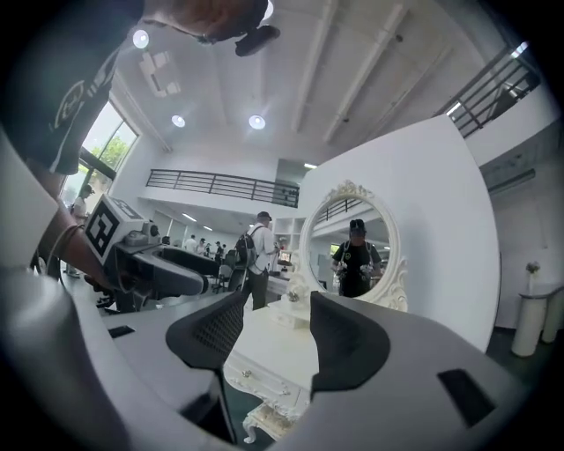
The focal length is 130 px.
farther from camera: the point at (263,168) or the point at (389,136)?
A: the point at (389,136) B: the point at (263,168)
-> B
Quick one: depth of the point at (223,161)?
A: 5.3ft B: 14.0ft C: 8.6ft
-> B
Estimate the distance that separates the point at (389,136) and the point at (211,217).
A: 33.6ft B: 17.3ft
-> B
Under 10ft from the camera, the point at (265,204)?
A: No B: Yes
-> A
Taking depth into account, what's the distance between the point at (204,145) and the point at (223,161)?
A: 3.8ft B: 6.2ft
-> A
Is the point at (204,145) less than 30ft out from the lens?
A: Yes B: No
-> A
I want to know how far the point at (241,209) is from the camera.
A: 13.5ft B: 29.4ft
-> A
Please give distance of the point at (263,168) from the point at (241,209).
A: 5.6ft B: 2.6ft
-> A
